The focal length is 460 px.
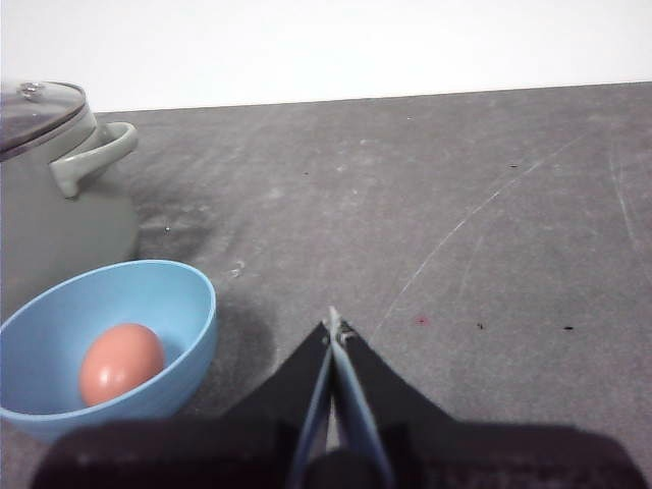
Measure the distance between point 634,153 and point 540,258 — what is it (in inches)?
9.15

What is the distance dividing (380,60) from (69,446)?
2.447ft

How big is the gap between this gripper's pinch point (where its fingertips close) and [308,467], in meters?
0.056

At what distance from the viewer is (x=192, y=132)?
2.265 ft

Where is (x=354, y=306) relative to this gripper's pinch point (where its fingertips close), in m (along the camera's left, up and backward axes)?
(-0.014, -0.019, -0.196)

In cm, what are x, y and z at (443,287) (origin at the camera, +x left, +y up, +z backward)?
(-8.0, -3.3, -33.7)

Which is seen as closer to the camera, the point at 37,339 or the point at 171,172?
the point at 37,339

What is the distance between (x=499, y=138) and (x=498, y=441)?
0.557m

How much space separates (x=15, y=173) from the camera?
267 millimetres

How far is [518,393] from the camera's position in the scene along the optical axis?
0.255m

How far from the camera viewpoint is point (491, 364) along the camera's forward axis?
0.900ft

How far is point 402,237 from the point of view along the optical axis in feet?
1.305

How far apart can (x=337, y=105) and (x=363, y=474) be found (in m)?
0.717

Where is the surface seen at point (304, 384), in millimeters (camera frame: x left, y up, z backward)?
(6, -28, -91)

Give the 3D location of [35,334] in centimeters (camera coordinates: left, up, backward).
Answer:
(17.4, -5.3, -26.9)

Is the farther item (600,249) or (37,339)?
(600,249)

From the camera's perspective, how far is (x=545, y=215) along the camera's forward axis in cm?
40.4

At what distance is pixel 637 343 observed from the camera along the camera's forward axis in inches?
10.85

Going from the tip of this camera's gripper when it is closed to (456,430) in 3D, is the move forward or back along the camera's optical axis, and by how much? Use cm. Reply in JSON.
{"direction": "back", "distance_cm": 7.7}

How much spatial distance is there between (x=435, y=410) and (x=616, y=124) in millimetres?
597

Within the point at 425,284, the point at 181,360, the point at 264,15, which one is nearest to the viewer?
the point at 181,360

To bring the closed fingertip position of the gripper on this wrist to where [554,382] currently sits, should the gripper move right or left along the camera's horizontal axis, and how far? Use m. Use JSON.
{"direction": "right", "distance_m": 0.124}

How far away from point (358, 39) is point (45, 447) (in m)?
0.656

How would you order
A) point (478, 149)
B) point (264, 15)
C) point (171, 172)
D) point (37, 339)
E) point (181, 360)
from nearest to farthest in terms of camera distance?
point (181, 360) → point (37, 339) → point (478, 149) → point (171, 172) → point (264, 15)

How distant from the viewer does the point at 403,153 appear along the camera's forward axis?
551 mm

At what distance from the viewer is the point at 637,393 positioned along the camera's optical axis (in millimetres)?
248

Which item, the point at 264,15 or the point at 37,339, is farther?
the point at 264,15
